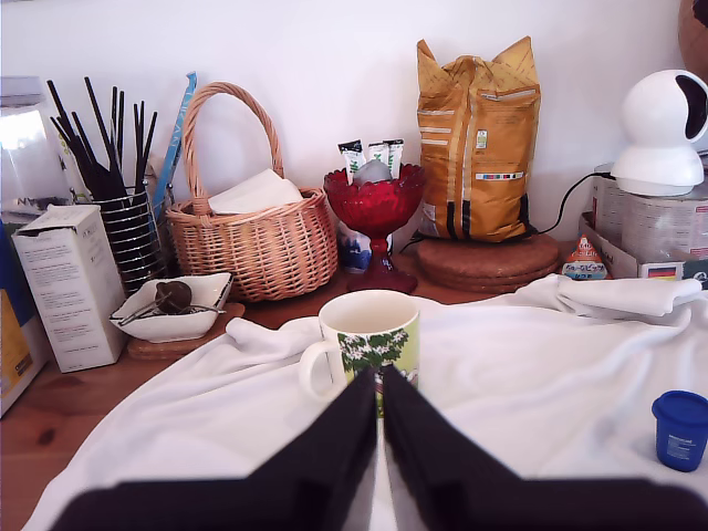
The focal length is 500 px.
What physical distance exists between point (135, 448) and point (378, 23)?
0.585 metres

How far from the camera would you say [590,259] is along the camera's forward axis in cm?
61.7

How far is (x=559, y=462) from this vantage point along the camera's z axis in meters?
0.347

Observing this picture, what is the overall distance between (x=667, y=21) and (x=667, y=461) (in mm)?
597

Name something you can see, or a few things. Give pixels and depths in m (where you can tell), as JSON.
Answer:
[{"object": "yellow bag", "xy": [478, 138], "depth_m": 0.654}, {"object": "cup", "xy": [365, 339]}, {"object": "wicker basket", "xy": [253, 232], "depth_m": 0.602}, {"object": "red glass pedestal bowl", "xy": [376, 210]}, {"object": "capsule", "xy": [680, 428], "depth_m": 0.322}]

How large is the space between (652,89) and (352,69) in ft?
1.221

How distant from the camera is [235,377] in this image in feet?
1.503

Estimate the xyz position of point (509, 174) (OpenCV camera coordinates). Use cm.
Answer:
(20.2, -11.9, 66.9)

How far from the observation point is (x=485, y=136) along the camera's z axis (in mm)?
652

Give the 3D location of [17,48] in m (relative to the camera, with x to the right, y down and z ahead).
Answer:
(-0.465, -0.295, 0.682)

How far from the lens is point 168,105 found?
2.356ft

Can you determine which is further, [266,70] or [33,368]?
[266,70]

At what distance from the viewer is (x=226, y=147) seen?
0.763 m

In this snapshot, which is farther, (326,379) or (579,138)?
(579,138)

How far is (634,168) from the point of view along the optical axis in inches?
22.69

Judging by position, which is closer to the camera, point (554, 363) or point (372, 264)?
point (554, 363)

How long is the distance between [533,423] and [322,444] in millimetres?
339

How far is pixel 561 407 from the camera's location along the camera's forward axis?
1.306 ft
